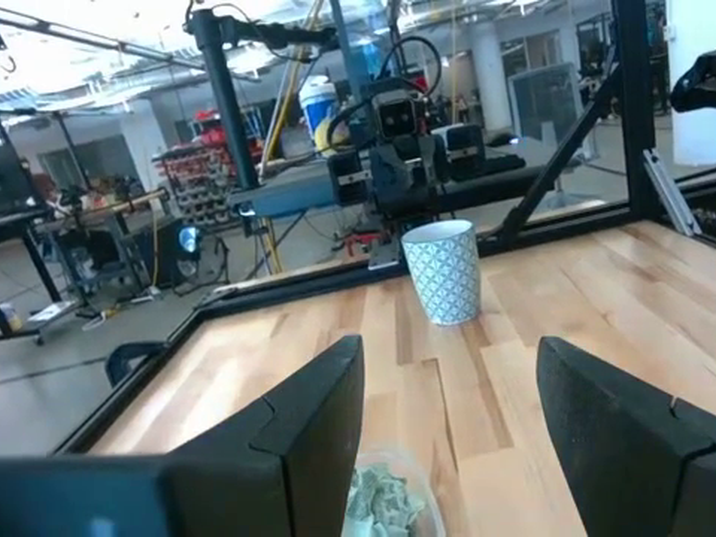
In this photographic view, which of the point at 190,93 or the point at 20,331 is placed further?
the point at 190,93

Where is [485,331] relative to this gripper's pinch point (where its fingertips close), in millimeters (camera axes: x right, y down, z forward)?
(107, 44, 367)

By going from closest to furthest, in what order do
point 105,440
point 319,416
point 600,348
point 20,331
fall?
point 319,416
point 600,348
point 105,440
point 20,331

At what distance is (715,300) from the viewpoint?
40.6 cm

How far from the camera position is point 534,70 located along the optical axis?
301.4 cm

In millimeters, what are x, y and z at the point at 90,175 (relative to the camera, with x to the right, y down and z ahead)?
(-2024, -710, 3893)

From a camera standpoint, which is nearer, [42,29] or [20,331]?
[20,331]

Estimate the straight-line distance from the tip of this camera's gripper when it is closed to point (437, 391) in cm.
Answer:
31.4

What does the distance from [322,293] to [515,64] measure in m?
3.012

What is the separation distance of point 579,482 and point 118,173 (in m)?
4.374

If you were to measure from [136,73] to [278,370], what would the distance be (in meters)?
3.959

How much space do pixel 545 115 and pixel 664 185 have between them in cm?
275.5

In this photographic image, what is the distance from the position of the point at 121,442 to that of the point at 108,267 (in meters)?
3.628

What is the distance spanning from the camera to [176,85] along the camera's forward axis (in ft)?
12.855

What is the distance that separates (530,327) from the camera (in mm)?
459

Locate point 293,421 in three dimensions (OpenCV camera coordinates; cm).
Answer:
(-0.9, 2.1, 6.8)

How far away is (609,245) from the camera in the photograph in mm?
576

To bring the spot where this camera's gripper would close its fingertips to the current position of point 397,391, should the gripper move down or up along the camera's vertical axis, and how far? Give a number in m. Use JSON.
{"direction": "down", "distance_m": 0.088}

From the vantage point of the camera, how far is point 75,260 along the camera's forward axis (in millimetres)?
3682

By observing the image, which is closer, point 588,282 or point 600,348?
point 600,348

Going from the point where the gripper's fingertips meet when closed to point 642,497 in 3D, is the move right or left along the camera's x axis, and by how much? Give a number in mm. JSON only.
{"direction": "right", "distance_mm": 18}

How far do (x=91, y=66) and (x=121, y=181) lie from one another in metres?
0.838

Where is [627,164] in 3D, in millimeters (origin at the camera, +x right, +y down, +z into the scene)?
(379, -146, 643)

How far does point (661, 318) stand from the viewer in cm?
40.6

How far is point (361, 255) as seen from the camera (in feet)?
2.455

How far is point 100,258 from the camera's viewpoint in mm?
3726

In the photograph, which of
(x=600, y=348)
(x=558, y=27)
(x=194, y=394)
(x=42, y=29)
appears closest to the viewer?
(x=600, y=348)
